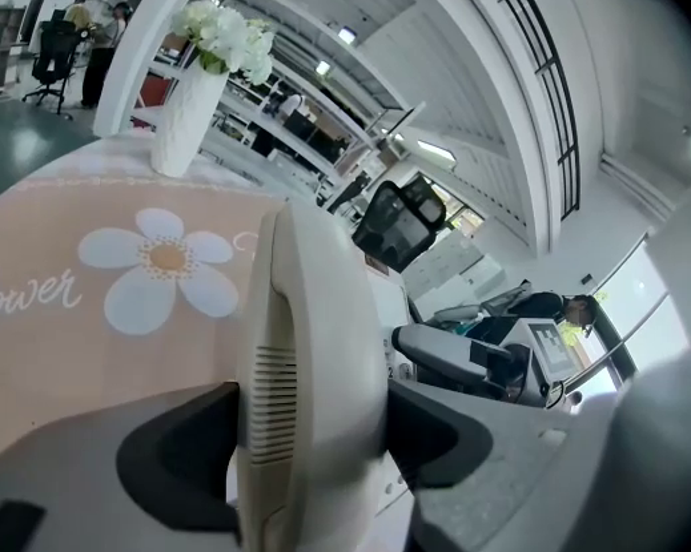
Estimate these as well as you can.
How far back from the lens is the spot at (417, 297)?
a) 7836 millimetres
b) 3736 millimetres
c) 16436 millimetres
b
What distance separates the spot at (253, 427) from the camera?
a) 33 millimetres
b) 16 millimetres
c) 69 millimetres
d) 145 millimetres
c
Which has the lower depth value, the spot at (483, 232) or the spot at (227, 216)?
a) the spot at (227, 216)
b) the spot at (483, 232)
a
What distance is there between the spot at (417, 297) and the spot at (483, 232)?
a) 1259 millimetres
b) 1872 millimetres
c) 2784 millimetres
b
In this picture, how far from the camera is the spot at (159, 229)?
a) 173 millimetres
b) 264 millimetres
a
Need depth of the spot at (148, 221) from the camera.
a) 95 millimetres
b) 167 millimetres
b
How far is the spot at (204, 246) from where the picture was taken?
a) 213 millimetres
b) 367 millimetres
a
